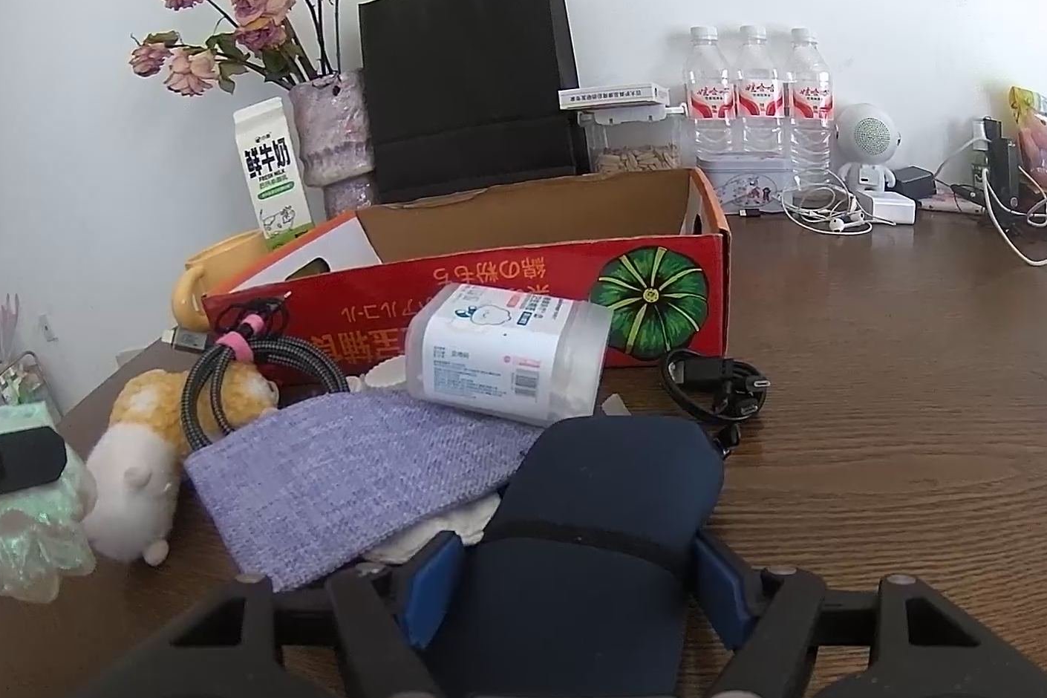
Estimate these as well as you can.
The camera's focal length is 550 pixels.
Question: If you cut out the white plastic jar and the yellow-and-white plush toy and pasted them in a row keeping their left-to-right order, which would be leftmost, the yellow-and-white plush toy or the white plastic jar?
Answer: the yellow-and-white plush toy

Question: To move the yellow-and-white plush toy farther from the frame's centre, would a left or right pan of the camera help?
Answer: right

